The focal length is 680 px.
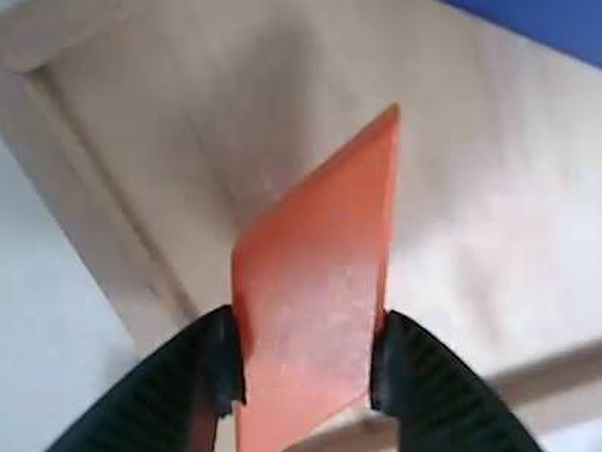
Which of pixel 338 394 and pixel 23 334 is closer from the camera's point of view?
pixel 338 394

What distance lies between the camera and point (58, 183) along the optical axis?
128 millimetres

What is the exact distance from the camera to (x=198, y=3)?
118 mm

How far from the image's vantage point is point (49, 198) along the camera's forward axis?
12.9 cm

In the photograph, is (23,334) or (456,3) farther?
(23,334)

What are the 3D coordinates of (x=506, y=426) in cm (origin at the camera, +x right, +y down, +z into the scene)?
(2.9, 2.8, 9.5)

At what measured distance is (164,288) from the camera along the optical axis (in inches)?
5.48

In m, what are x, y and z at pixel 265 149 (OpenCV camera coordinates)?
(-0.007, -0.014, 0.128)

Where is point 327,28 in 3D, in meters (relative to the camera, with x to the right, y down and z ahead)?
(0.005, -0.034, 0.118)

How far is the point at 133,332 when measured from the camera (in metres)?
0.142

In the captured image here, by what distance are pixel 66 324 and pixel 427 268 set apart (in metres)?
0.077

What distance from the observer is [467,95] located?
122 mm

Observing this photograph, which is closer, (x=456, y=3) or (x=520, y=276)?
(x=456, y=3)

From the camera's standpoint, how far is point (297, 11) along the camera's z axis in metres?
0.117

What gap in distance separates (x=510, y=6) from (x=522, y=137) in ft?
0.079

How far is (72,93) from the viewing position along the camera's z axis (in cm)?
12.4

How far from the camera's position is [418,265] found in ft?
0.447

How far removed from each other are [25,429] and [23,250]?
0.046 meters

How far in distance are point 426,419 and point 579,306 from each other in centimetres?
5.8

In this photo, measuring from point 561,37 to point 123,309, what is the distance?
96mm

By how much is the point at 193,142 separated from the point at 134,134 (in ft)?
0.036
